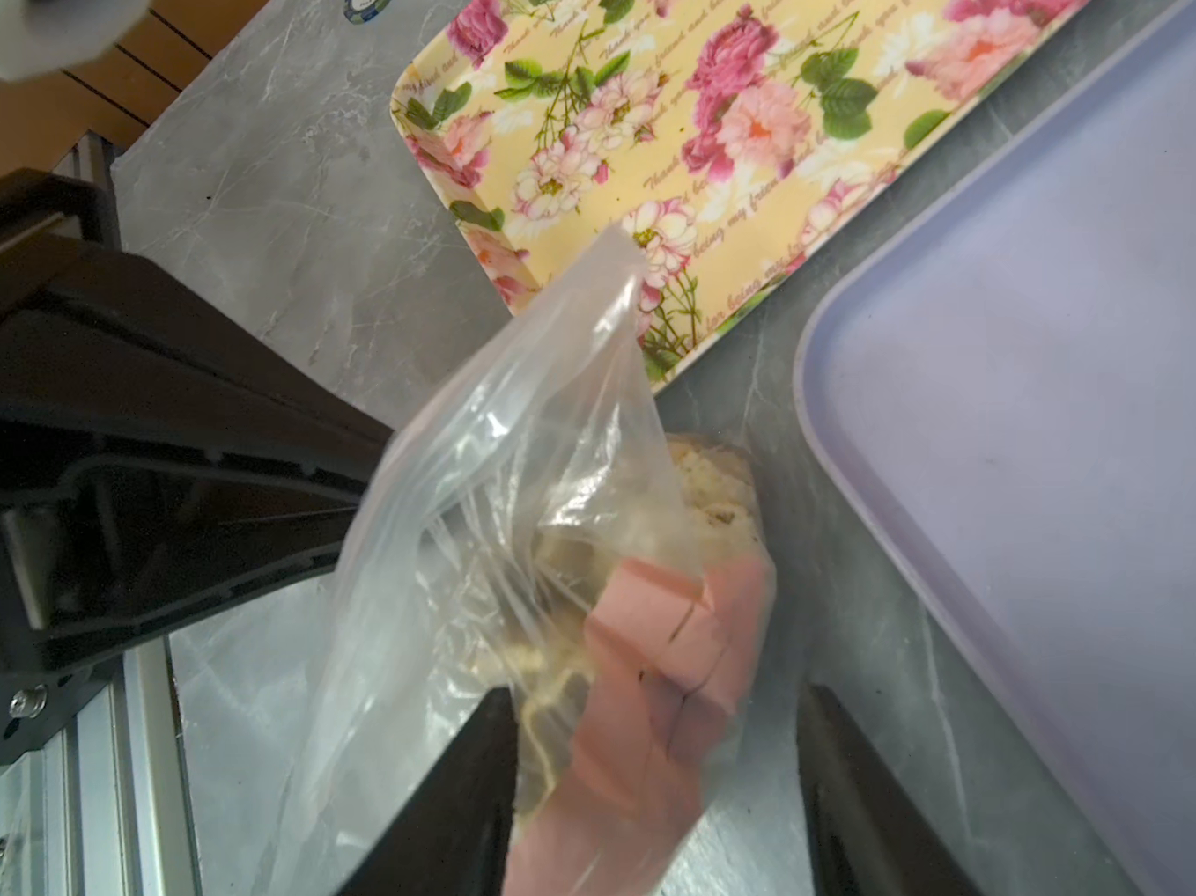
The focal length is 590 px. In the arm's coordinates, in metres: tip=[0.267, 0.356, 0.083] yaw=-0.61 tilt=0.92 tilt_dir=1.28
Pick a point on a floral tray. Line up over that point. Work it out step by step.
Floral tray: pixel (742, 33)
Going straight down, the gripper lands at: (758, 692)
Error right in the picture ≈ 0.009 m, ignoring height (the point only appears left of the landing spot because of the viewpoint)
Error up in the picture ≈ 0.206 m
Picture right, in the arm's axes = (cos(yaw), sin(yaw)) = (cos(-0.61), sin(-0.61)) = (0.820, -0.573)
Picture up, in the arm's axes = (-sin(yaw), cos(yaw)) = (0.573, 0.820)
Move = error right * picture right + error up * picture up = 0.009 * (0.820, -0.573) + 0.206 * (0.573, 0.820) = (0.125, 0.164) m
Target = tip + move = (0.267, 0.356) + (0.125, 0.164) = (0.392, 0.520) m
Length of the move = sqrt(0.125^2 + 0.164^2) = 0.206 m
Already lined up (within 0.02 m)? 0.206 >= 0.02, so no
